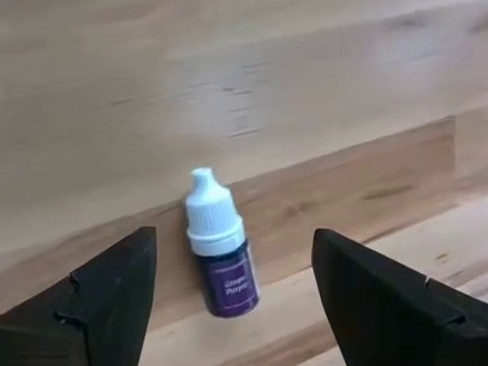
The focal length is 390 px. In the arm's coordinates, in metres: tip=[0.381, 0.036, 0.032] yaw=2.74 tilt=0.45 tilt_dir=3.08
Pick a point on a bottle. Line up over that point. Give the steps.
Bottle: at (215, 230)
Where the gripper would land: (209, 226)
Gap right in the image ≈ 0.002 m
Gap up in the image ≈ -0.002 m
Image right, in the arm's axes = (cos(yaw), sin(yaw)) = (cos(2.74), sin(2.74)) = (-0.920, 0.391)
Image up, in the arm's axes = (-sin(yaw), cos(yaw)) = (-0.391, -0.920)
Move = gap right * image right + gap up * image up = 0.002 * (-0.920, 0.391) + (-0.002) * (-0.391, -0.920) = (-0.001, 0.003) m
New position = tip + move = (0.381, 0.036) + (-0.001, 0.003) = (0.380, 0.039) m
Length of the move = sqrt((-0.001)^2 + 0.003^2) = 0.003 m
Lined up before moving (within 0.02 m)? 0.003 < 0.02, so yes
